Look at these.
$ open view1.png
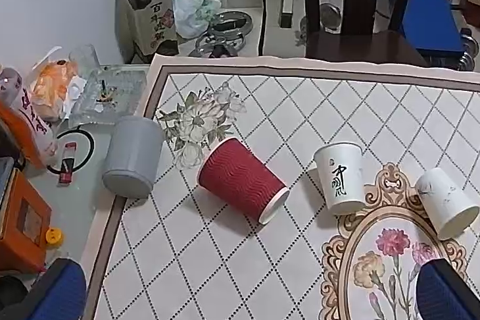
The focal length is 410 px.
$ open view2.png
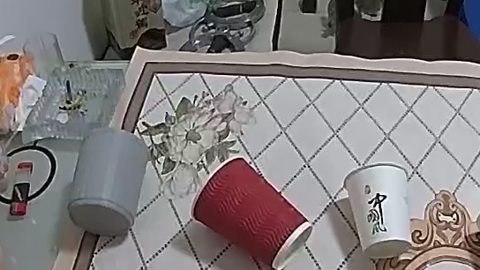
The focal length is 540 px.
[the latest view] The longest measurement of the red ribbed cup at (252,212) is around 11.7 centimetres.
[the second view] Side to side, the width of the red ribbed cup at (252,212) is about 7.4 centimetres.
